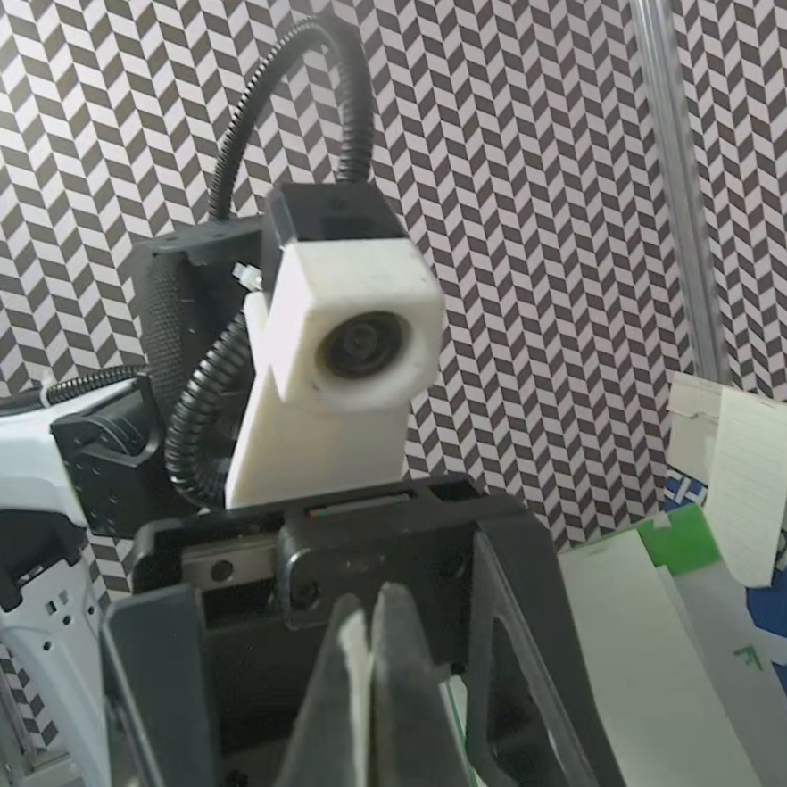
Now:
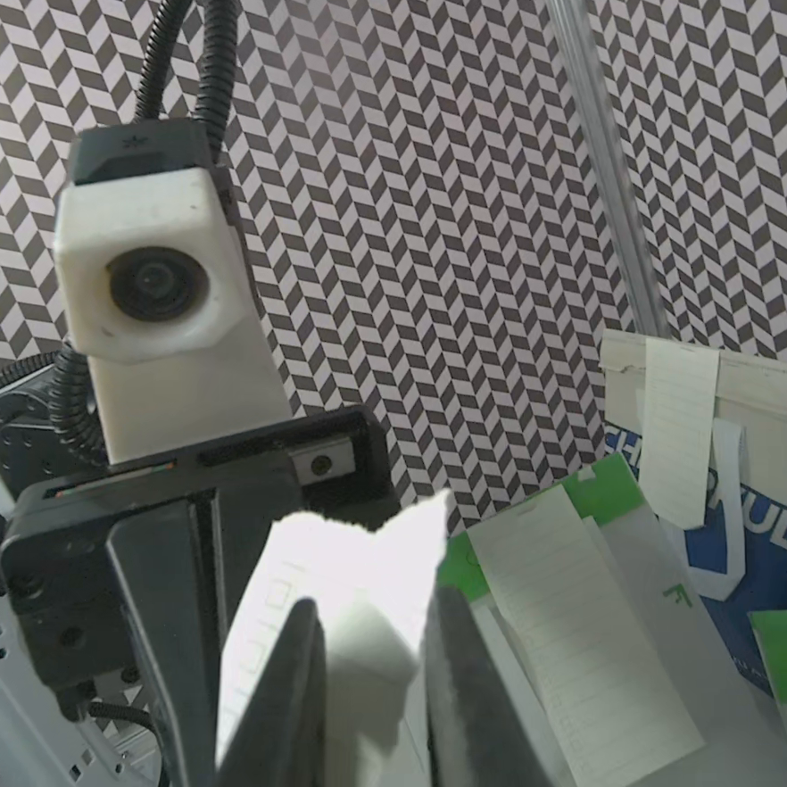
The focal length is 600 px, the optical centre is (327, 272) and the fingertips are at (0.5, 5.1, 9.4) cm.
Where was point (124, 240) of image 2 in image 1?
[363, 303]
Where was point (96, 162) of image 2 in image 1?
[312, 221]
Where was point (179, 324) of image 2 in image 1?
[372, 383]
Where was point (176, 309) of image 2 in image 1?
[372, 368]
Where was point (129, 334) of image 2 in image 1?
[330, 389]
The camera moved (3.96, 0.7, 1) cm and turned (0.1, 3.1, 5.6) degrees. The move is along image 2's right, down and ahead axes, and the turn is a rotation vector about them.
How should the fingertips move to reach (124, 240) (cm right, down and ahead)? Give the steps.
Match in image 1: (363, 303)
Lens distortion: small
Corrected for the turn = (363, 303) rotated by (-0.1, -3.1, -5.6) degrees = (333, 302)
Shift in x = 333 - 124 = 209 px
Pixels from centre = 333 - 327 = 6 px
Depth = (focal length * move right - pixels from centre * move ahead) / shift = (600 * 3.96 - 6 * 1) / 209 = (2376 - 6) / 209 = 2370 / 209 = 11.3 cm
Right of the camera = (x - centre x) * depth / focal length = (124 - 327) * 11.3 / 600 = -3.8 cm
Down from the camera = (y - centre y) * depth / focal length = (240 - 272) * 11.3 / 600 = -0.6 cm
From the fingertips = (right, down, depth) - fingertips = (-3.8, -0.6, 11.3) - (0.5, 5.1, 9.4) = (-4.3, -5.7, 1.9) cm
Between the fingers? no
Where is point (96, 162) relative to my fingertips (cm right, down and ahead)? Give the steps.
Match in image 1: (312, 221)
Lens distortion: small
Corrected for the turn = (312, 221) rotated by (-0.1, -3.1, -5.6) degrees = (275, 225)
Shift in x = 275 - 96 = 179 px
Pixels from centre = 275 - 327 = -52 px
Depth = (focal length * move right - pixels from centre * move ahead) / shift = (600 * 3.96 - (-52) * 1) / 179 = (2376 - (-52)) / 179 = 2428 / 179 = 13.6 cm
Right of the camera ≈ -5.3 cm
Down from the camera ≈ -2.3 cm
From the fingertips = (right, down, depth) - fingertips = (-5.3, -2.3, 13.6) - (0.5, 5.1, 9.4) = (-5.8, -7.4, 4.2) cm
Between the fingers? no
